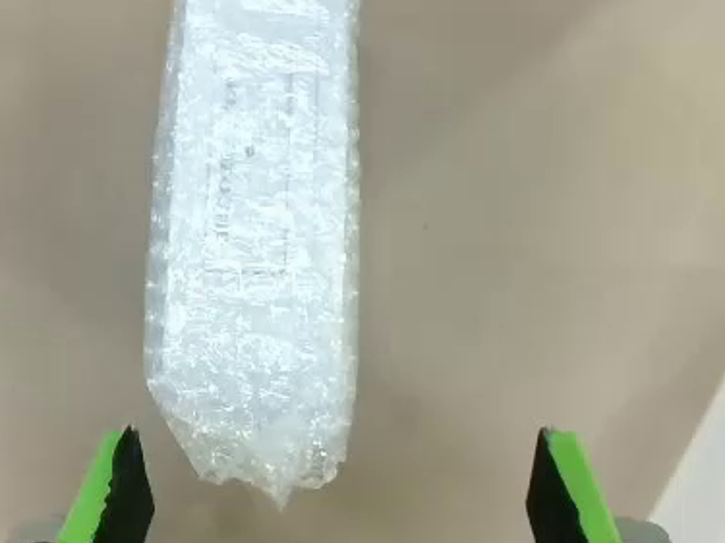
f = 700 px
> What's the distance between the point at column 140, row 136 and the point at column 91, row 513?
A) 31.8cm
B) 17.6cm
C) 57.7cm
B
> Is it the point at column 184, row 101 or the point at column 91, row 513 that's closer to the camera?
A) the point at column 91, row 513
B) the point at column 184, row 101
A
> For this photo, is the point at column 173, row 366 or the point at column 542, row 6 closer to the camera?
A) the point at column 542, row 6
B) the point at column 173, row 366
B
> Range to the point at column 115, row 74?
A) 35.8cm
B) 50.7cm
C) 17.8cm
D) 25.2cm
D
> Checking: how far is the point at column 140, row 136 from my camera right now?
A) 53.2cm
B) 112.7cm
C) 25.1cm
C
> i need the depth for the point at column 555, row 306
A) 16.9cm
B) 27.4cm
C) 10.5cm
B
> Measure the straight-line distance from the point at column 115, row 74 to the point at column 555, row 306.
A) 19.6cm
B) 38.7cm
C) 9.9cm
A
